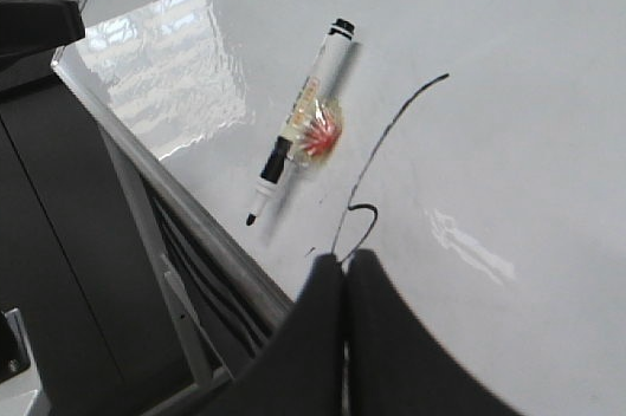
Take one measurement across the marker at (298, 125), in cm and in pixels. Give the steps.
Actual span ≈ 13.7 cm
Endpoints: (252, 224), (348, 21)
Span in pixels = √((348 - 252)² + (224 - 21)²) = 225 px
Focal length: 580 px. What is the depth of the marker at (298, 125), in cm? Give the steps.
Distance from the camera = focal length × actual span / span in pixels = 580 × 13.7 / 225 = 35.3 cm
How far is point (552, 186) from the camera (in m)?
0.24
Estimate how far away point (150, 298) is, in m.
1.17
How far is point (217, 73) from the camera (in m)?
0.49
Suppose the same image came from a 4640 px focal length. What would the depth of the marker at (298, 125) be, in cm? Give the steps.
Distance from the camera = focal length × actual span / span in pixels = 4640 × 13.7 / 225 = 282.5 cm
